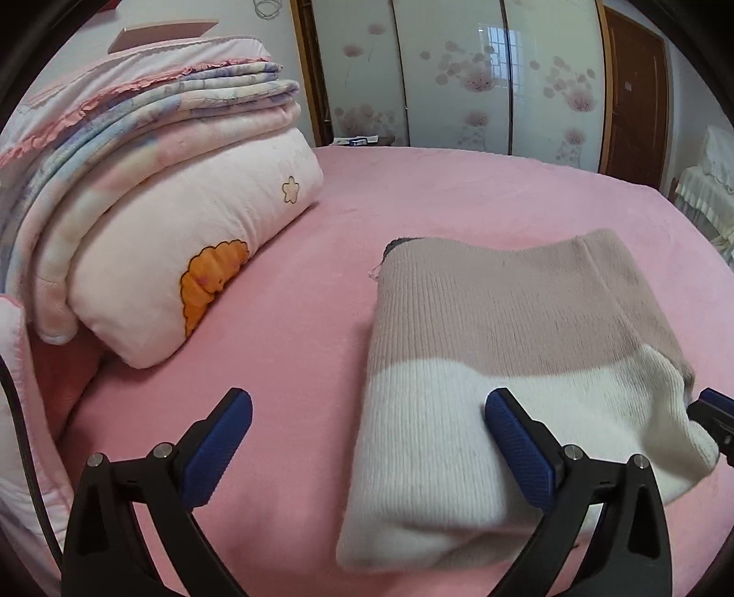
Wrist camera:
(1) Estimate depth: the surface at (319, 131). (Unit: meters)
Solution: Approximately 1.744 m.
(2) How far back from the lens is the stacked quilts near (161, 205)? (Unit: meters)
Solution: Approximately 0.268 m.
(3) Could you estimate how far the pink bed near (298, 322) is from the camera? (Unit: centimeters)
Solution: About 39.9 cm from the camera.
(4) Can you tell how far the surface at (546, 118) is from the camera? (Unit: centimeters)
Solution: Its depth is about 120.0 cm.
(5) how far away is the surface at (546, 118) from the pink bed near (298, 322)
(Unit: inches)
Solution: I get 76.2 in.
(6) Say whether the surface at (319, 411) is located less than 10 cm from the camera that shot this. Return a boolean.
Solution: false
